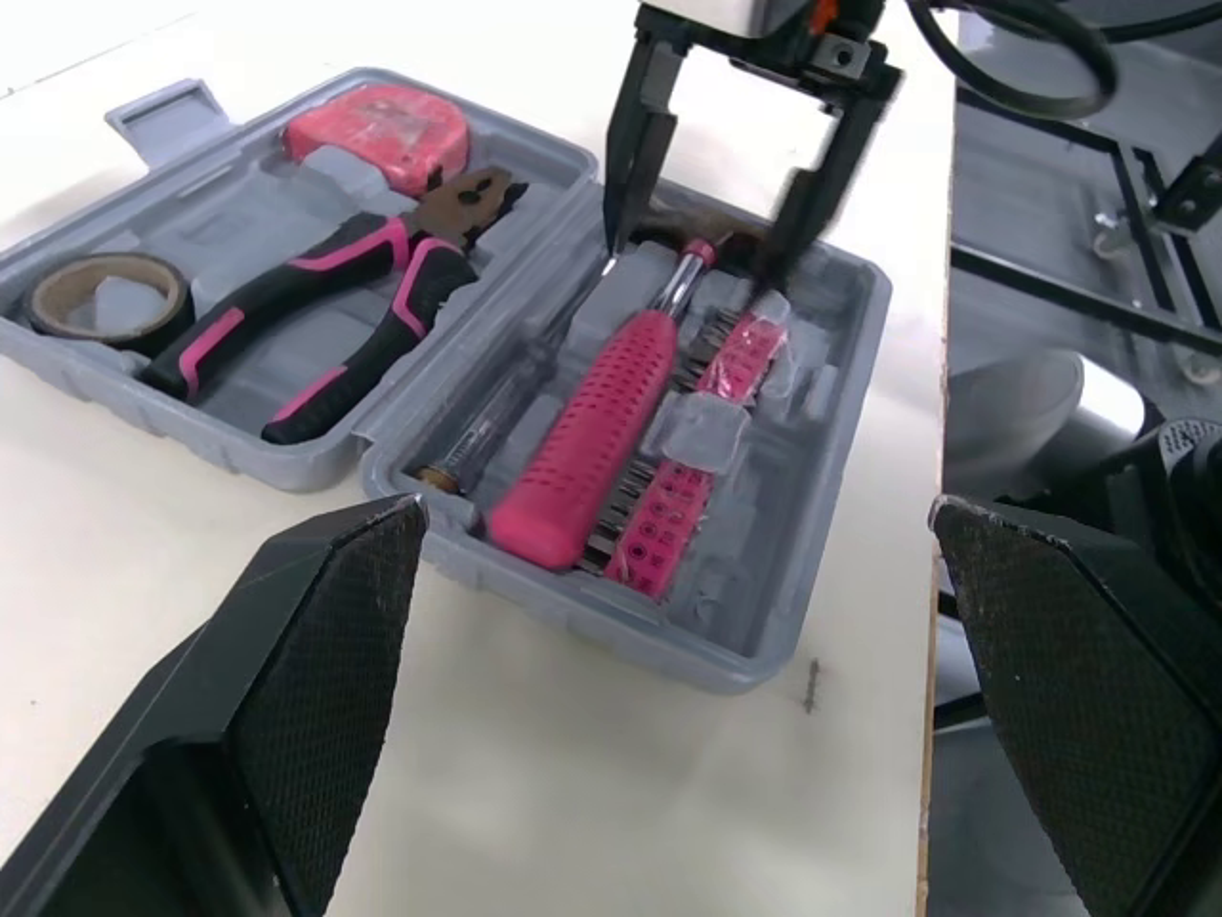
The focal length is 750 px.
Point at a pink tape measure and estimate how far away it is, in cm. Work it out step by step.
Location: (382, 125)
Edge pixels: (310, 109), (467, 159)
Span in pixels = sqrt((467 - 310)^2 + (159 - 109)^2) = 165 px
Physical span ≈ 6.4 cm
Distance from the camera = focal length * physical span / span in pixels = 750 * 6.4 / 165 = 29.1 cm
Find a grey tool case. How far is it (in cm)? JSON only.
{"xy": [571, 606], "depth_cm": 17.9}
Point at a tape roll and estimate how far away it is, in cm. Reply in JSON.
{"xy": [105, 298], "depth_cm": 22.3}
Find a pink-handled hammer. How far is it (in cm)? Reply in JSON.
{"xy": [590, 409], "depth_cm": 22.4}
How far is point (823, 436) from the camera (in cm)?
24.1
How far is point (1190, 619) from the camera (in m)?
0.066
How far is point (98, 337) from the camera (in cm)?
21.1
